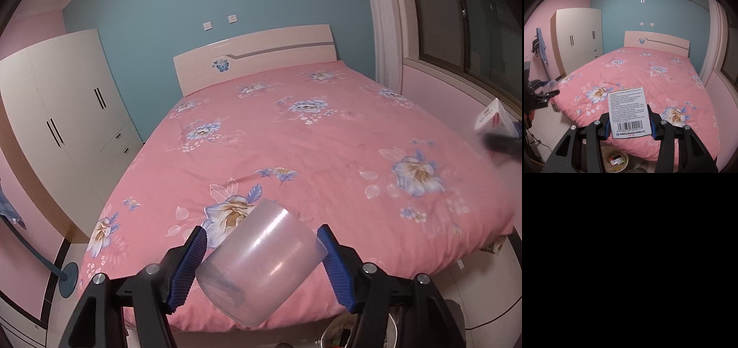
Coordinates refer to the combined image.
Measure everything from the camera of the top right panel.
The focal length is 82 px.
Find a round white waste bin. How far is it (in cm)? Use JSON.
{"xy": [604, 153], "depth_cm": 53.6}
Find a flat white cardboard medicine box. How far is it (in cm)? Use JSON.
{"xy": [628, 113], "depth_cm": 8.9}
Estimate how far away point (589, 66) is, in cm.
107.7
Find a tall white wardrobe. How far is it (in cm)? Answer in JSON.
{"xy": [580, 40], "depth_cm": 161.8}
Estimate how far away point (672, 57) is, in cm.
153.4
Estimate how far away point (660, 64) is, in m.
1.135
